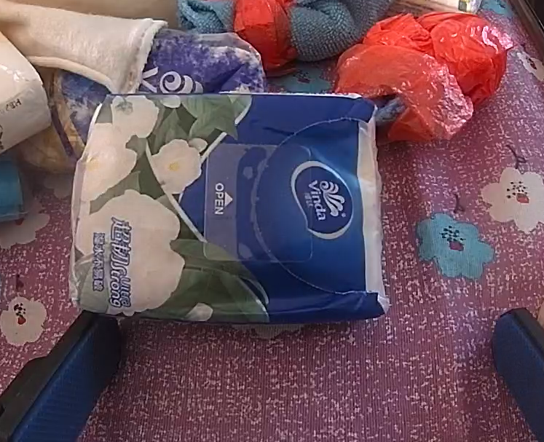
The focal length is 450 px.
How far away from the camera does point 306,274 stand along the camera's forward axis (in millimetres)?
98

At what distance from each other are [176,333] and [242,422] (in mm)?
29

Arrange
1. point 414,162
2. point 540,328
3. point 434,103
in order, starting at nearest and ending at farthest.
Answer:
1. point 540,328
2. point 434,103
3. point 414,162

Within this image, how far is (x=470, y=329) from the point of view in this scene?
10.7 centimetres

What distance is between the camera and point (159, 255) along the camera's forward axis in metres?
0.10

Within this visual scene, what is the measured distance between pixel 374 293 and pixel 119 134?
2.76 inches

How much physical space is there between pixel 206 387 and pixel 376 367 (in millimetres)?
42

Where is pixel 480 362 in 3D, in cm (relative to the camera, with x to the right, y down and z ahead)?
(5.2, 3.8, 10.2)

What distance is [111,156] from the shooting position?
100 mm

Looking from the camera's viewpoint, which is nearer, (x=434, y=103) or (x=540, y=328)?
(x=540, y=328)

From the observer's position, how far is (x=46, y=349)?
4.41 inches

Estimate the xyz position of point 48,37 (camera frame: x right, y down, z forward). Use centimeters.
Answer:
(-7.4, -5.7, 12.3)

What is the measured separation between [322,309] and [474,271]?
0.05m

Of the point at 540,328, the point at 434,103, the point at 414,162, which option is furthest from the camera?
the point at 414,162

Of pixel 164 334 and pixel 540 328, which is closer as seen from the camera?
pixel 540 328

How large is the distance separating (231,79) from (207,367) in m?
0.08

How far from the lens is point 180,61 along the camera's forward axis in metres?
0.12

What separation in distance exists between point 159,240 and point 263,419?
4.9 cm

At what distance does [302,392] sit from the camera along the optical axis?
4.08 inches

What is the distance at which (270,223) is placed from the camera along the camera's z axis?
0.324ft

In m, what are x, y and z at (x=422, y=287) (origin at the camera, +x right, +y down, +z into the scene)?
(0.040, 0.018, 0.115)

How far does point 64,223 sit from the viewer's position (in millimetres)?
134

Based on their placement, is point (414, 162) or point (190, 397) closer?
point (190, 397)
